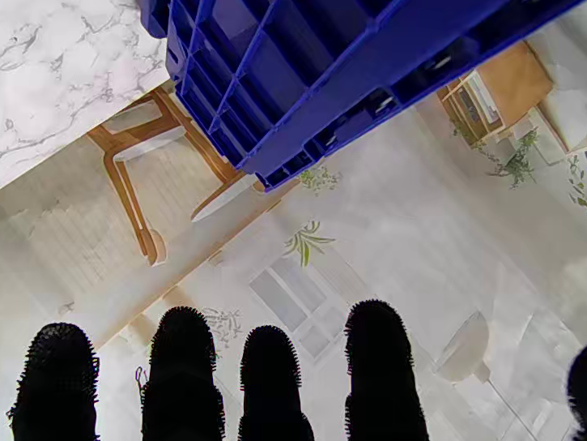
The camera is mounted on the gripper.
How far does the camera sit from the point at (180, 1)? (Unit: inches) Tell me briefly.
8.1 inches.
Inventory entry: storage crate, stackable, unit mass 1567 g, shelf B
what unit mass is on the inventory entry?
1567 g
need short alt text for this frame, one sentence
Black gripper fingers point toward a ribbed blue plastic object, with an upside-down room scene behind.
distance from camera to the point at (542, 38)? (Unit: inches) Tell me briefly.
Roughly 40.8 inches from the viewpoint.
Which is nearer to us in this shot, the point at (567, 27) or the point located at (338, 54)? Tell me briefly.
The point located at (338, 54) is the nearer one.
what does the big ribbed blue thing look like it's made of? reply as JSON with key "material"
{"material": "plastic"}
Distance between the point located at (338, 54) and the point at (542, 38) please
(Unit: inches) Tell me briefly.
Looks like 43.4 inches.
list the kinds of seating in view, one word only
Chair
